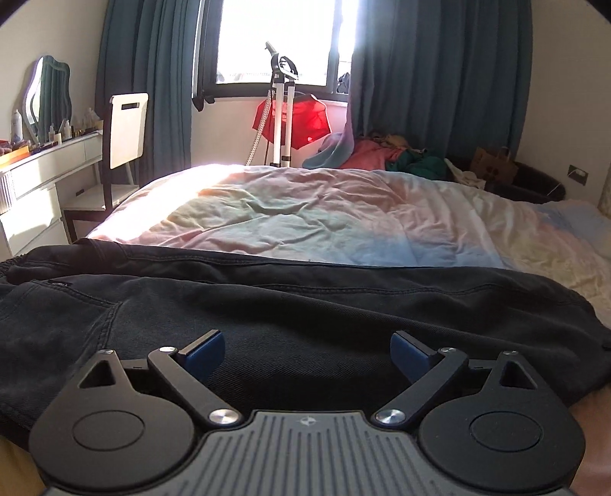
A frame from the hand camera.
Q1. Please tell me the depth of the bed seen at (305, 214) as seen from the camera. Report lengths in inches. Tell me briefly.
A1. Looking through the camera, the bed seen at (305, 214) is about 21.9 inches away.

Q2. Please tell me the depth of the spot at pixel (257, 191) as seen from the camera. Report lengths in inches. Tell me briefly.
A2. Looking through the camera, the spot at pixel (257, 191) is about 23.6 inches away.

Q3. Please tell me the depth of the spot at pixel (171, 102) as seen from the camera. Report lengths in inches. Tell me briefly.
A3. Looking through the camera, the spot at pixel (171, 102) is about 56.8 inches away.

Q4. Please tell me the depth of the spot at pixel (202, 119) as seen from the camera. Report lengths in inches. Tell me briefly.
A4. Looking through the camera, the spot at pixel (202, 119) is about 63.3 inches away.

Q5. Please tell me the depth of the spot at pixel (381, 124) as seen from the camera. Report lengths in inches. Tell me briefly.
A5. Looking through the camera, the spot at pixel (381, 124) is about 64.7 inches away.

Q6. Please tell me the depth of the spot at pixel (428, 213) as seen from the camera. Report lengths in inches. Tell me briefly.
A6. Looking through the camera, the spot at pixel (428, 213) is about 25.9 inches away.

